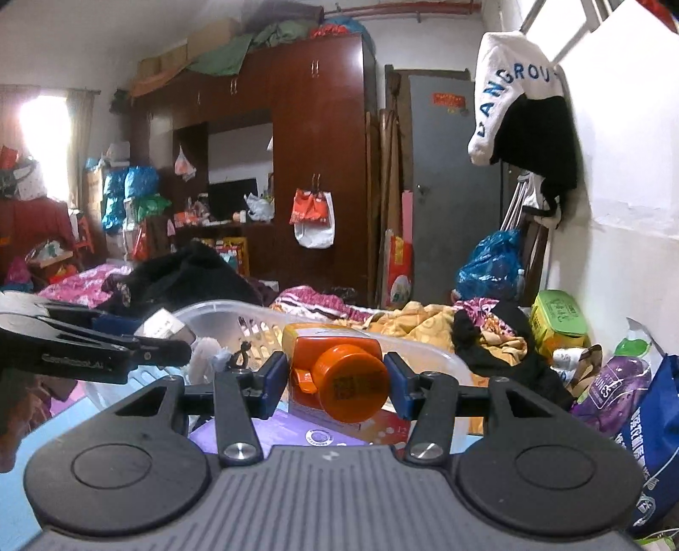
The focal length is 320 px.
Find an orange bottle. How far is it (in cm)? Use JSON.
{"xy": [340, 373], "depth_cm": 12.2}
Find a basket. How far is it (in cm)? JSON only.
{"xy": [238, 310], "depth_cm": 33.3}
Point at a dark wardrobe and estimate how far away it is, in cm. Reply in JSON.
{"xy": [314, 170], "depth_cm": 234.8}
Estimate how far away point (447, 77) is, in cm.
211.4
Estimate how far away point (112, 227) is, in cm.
258.2
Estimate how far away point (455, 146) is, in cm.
225.6
